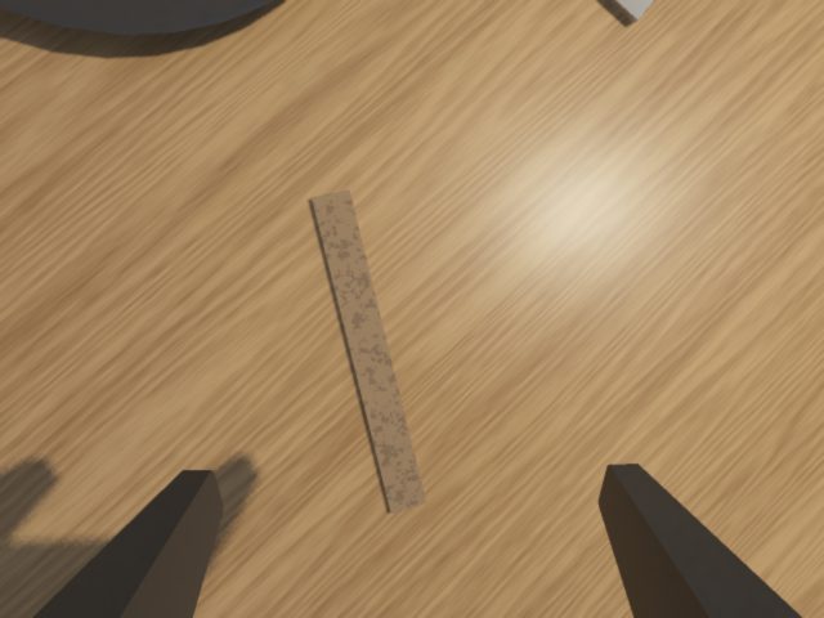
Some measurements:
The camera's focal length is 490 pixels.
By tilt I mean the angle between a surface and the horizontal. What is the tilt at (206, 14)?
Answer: around 15°
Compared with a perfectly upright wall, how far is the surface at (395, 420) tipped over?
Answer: around 90°
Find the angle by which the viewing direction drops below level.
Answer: around 80°
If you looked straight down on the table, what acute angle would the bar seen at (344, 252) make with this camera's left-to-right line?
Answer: around 76°
